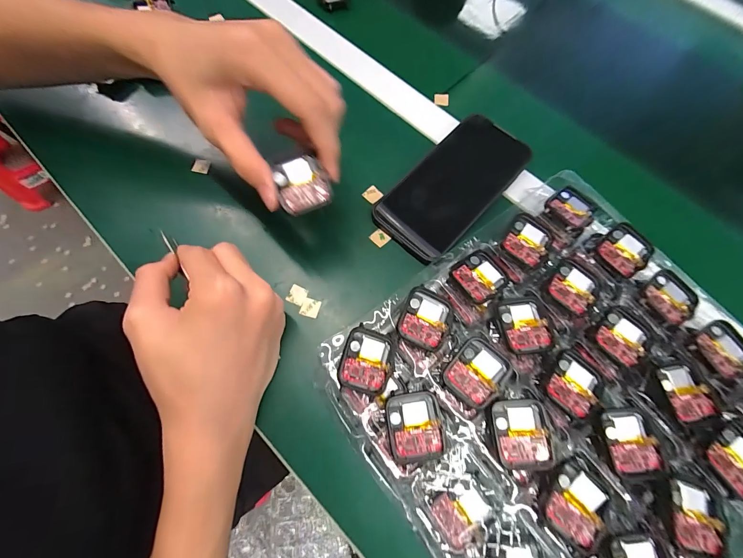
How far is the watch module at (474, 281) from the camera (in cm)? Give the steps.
Opposite edges: (460, 260), (493, 297)
True span parallel to the image plane ≈ 4.0 cm
Apparent span = √((493 − 460)² + (297 − 260)²) = 50 px
Focal length ≈ 320 px
Depth = focal length × true span ÷ apparent span = 320 × 4.0 ÷ 50 = 25.6 cm
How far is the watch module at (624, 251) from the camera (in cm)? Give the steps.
Opposite edges: (605, 235), (643, 268)
True span parallel to the image plane ≈ 4.2 cm
Apparent span = √((643 − 605)² + (268 − 235)²) = 50 px
Depth = focal length × true span ÷ apparent span = 320 × 4.2 ÷ 50 = 26.9 cm
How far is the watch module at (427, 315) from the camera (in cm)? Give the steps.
Opposite edges: (437, 296), (413, 345)
True span parallel to the image plane ≈ 4.1 cm
Apparent span = √((437 − 413)² + (345 − 296)²) = 55 px
Depth = focal length × true span ÷ apparent span = 320 × 4.1 ÷ 55 = 23.9 cm
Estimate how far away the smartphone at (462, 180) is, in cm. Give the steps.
Opposite edges: (502, 130), (397, 242)
True span parallel to the image plane ≈ 14.4 cm
Apparent span = √((502 − 397)² + (242 − 130)²) = 154 px
Depth = focal length × true span ÷ apparent span = 320 × 14.4 ÷ 154 = 29.9 cm
